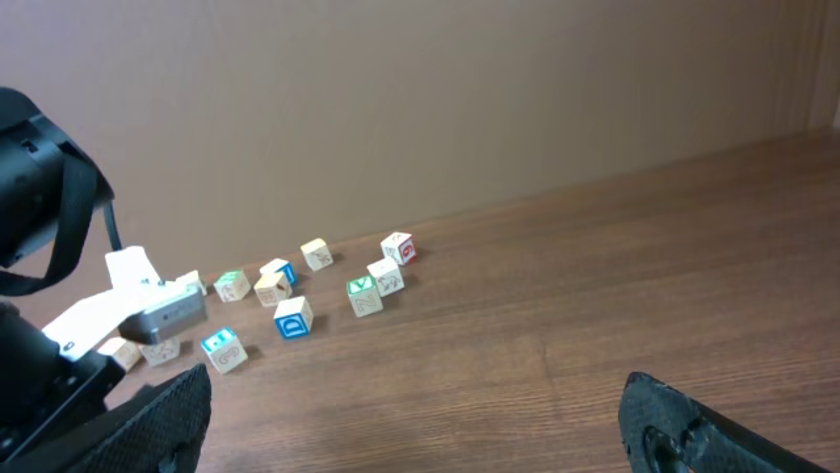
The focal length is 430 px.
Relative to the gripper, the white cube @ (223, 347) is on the left.
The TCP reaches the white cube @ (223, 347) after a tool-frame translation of 19.3 cm left, 20.5 cm down and 26.5 cm forward.
